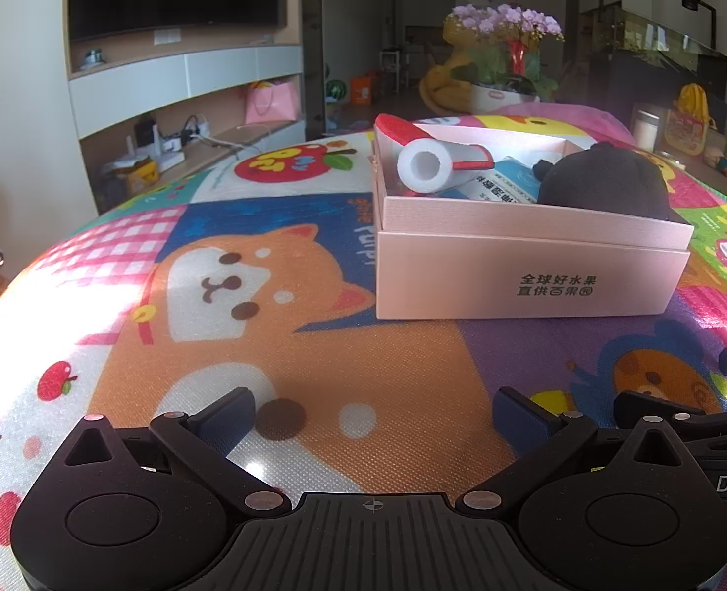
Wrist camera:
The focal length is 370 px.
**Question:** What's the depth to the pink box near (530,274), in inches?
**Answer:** Approximately 6.8 in.

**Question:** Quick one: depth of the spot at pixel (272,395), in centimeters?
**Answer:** Approximately 15.8 cm.

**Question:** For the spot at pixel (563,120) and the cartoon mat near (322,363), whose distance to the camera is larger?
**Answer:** The spot at pixel (563,120).

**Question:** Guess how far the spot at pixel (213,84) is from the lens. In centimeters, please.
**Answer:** Approximately 133.6 cm.

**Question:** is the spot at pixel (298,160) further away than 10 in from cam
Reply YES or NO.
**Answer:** YES.

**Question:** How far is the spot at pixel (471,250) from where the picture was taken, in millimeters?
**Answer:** Approximately 168 mm.

